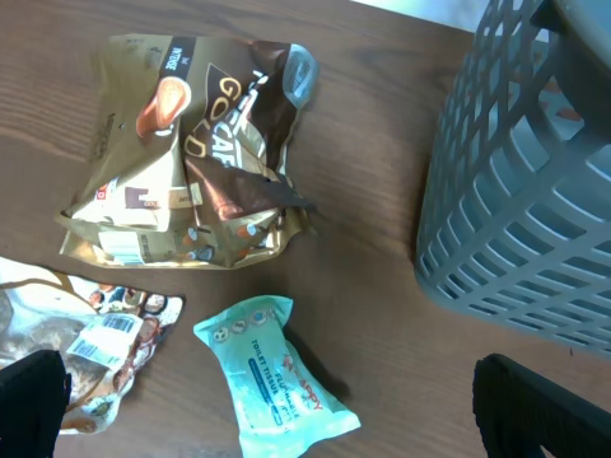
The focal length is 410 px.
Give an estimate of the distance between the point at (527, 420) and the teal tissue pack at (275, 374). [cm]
22.7

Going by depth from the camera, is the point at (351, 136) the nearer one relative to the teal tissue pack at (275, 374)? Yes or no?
No

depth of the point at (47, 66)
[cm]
44.3

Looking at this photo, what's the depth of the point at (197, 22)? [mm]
504

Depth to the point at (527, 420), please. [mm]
79

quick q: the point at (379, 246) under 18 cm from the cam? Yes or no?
No

